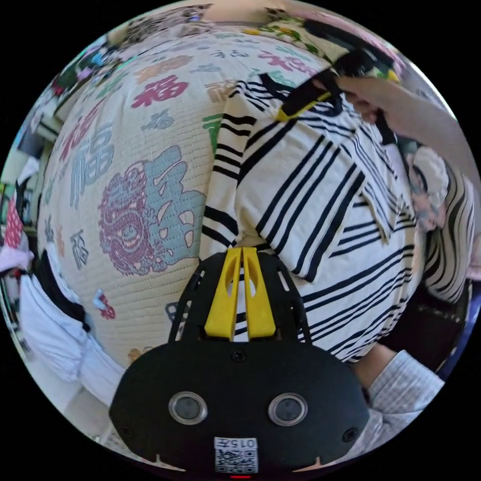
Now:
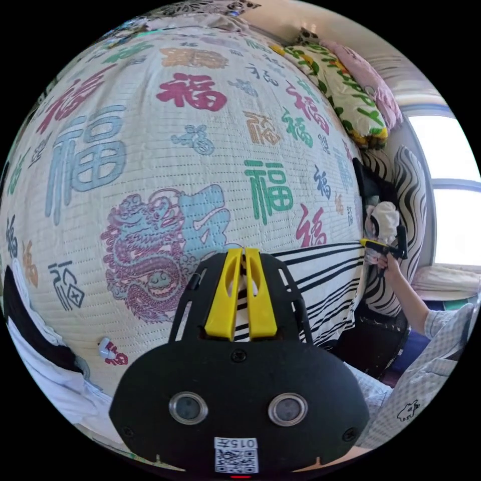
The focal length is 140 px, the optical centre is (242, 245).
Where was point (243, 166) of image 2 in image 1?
[201, 122]
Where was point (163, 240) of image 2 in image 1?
[131, 199]
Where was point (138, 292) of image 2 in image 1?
[116, 246]
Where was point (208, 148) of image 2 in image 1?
[168, 122]
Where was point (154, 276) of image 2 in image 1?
[125, 230]
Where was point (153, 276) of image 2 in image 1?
[125, 230]
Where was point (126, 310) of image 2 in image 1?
[109, 263]
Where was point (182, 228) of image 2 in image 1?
[145, 187]
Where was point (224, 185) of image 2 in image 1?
[181, 143]
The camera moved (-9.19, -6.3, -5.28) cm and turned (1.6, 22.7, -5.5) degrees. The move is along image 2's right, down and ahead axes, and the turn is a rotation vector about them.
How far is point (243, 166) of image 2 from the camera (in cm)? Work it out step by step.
In image 1: (201, 122)
Lens distortion: too large to triangulate
Estimated depth ≈ 17.0 cm
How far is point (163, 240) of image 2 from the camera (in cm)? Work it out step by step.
In image 1: (131, 199)
Lens distortion: too large to triangulate
Estimated depth ≈ 12.9 cm
